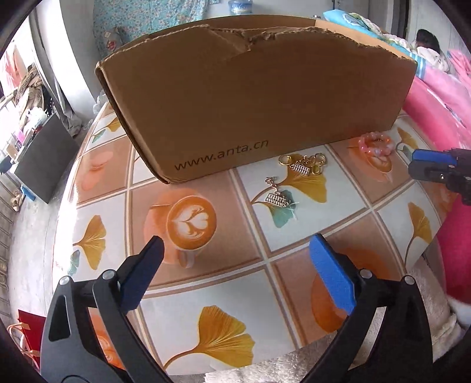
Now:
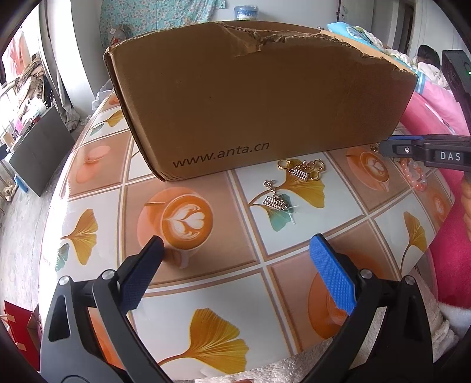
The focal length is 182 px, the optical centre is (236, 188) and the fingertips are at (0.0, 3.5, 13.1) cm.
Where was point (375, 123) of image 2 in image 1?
[376, 112]
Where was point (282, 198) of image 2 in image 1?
[284, 194]
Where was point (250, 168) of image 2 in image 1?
[252, 166]
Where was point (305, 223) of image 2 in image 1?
[307, 219]
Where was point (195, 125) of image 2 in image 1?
[194, 129]
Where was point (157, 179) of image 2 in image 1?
[160, 182]
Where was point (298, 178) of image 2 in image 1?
[299, 173]
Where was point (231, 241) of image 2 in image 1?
[234, 240]
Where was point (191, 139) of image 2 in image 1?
[191, 143]
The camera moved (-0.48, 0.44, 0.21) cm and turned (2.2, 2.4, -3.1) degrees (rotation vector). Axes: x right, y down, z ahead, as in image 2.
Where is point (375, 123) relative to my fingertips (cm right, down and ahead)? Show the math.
In image 1: (376, 112)
Lens distortion: too large to triangulate
Depth: about 16.4 cm
Right of the camera: about 17.0 cm
Down from the camera: about -8.0 cm
Offset = (right, down, depth) - fingertips = (17.0, -8.0, 16.4) - (0.0, 3.5, 13.1) = (17.0, -11.5, 3.3) cm
Would closing now pinch that exact spot? no
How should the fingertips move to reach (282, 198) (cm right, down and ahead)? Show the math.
In image 1: (284, 194)
Lens distortion: small
Corrected for the turn = (284, 194) rotated by (-2.2, -2.4, 3.1) degrees = (275, 203)
Shift in x = 275 - 282 = -7 px, too small to triangulate
Depth: about 14.0 cm
Right of the camera = (x - centre x) * depth / focal length = (282 - 236) * 14.0 / 182 = 3.5 cm
Down from the camera = (y - centre y) * depth / focal length = (198 - 188) * 14.0 / 182 = 0.8 cm
Offset = (right, down, depth) - fingertips = (3.5, 0.8, 14.0) - (0.0, 3.5, 13.1) = (3.5, -2.7, 0.9) cm
Would closing now pinch that exact spot? no
